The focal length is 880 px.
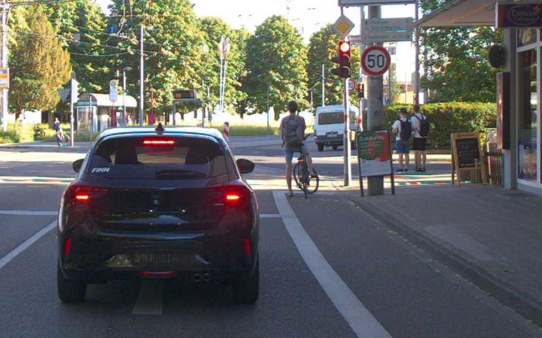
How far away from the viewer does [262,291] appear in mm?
7638

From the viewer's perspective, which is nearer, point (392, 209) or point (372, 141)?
point (392, 209)

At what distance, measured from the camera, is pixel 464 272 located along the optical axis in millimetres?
9162

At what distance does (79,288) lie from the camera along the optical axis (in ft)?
23.5

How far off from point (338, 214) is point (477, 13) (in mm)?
5186

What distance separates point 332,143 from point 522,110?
28.6 m

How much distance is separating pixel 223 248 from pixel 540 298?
2.58 metres

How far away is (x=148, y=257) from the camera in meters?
6.85

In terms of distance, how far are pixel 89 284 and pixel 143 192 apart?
3.34 ft

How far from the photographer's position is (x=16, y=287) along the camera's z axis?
784cm

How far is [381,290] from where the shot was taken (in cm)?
823

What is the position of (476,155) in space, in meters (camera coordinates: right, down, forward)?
(4.45, -0.29, 19.63)

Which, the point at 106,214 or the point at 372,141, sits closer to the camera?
the point at 106,214

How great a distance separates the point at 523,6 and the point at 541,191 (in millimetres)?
3383

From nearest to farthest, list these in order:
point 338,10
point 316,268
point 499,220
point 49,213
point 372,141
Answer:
1. point 316,268
2. point 499,220
3. point 49,213
4. point 338,10
5. point 372,141

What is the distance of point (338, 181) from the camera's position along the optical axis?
22.3 metres

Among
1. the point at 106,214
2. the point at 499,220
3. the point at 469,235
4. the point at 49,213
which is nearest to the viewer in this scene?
the point at 106,214

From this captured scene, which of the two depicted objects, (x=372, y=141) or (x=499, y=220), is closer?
(x=499, y=220)

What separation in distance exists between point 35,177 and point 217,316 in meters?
16.0

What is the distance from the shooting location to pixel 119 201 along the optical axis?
6843 millimetres

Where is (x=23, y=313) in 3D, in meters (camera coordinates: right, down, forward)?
(-1.96, 1.09, 6.89)

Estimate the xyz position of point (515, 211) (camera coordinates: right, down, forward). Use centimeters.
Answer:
(354, 57, 1322)

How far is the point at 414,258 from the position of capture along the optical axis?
10063 mm
